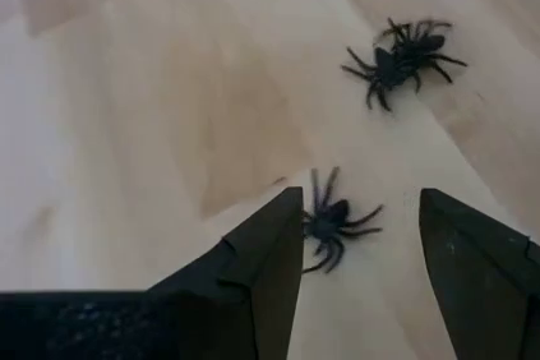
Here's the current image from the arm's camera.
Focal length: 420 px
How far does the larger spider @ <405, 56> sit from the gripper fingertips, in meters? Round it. 0.07 meters
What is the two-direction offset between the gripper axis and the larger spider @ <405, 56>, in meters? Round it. right 0.02 meters; up 0.03 meters
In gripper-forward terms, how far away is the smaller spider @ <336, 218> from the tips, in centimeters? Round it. 2 centimeters
